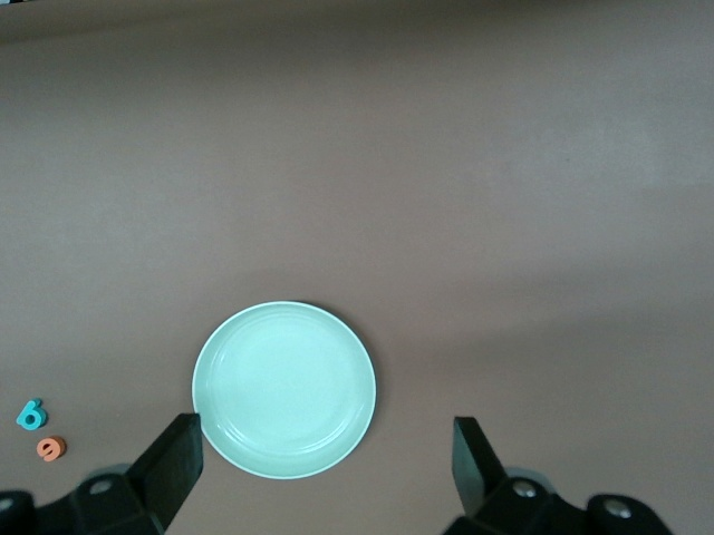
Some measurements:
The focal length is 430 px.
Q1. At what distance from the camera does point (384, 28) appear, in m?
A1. 0.47 m

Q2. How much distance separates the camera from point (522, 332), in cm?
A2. 49 cm

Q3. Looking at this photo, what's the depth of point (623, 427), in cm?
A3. 50 cm

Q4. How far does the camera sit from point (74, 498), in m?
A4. 0.10 m

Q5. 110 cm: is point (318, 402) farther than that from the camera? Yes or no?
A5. No

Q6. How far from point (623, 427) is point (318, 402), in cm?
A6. 36 cm

